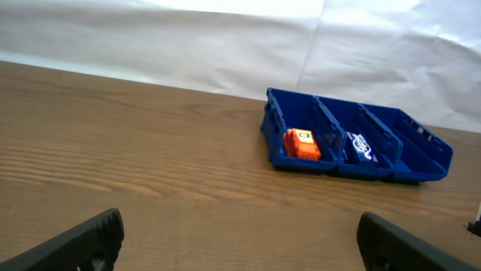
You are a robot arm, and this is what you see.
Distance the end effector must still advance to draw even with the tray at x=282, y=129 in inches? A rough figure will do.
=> Approx. 11 in.
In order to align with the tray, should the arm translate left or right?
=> Right, I think.
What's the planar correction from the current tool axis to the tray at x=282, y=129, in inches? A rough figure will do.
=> It's 2 in to the right and 3 in down.
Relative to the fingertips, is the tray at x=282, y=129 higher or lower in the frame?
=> The tray at x=282, y=129 is higher in the frame.
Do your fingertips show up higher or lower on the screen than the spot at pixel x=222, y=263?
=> In the 2D image, the fingertips appear higher than the spot at pixel x=222, y=263.
